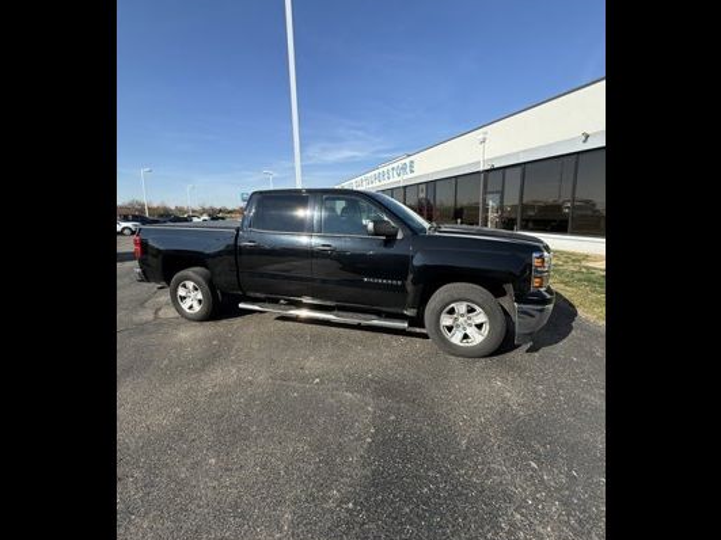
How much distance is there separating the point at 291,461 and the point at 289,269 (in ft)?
8.37

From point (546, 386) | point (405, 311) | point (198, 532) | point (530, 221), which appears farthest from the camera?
point (530, 221)

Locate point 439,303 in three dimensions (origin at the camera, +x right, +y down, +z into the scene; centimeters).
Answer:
(89, 37, 386)

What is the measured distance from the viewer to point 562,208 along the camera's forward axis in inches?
474

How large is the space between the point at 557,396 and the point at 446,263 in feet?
5.30

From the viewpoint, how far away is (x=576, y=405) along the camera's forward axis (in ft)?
9.72

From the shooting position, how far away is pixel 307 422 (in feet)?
9.02

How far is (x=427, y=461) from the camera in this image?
7.70 feet

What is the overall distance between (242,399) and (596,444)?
2.80 metres

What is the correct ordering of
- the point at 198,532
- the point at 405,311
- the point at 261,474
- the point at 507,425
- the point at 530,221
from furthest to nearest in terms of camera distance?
1. the point at 530,221
2. the point at 405,311
3. the point at 507,425
4. the point at 261,474
5. the point at 198,532

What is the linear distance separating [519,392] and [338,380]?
1666 mm

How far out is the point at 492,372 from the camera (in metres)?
3.50

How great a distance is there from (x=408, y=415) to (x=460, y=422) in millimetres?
415

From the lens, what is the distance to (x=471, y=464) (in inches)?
91.8

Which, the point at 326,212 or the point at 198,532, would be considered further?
the point at 326,212

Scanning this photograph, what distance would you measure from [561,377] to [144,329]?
5267 mm

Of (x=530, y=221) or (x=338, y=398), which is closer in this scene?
(x=338, y=398)

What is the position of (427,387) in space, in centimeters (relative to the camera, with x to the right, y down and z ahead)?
(62, 109, 324)

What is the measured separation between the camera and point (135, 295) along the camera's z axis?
6.97 meters

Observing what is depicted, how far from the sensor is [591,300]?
5684 millimetres

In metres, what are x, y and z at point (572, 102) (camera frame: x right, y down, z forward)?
(7.20, -5.71, 11.19)

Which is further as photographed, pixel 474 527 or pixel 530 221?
pixel 530 221

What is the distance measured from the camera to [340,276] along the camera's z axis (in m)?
4.27
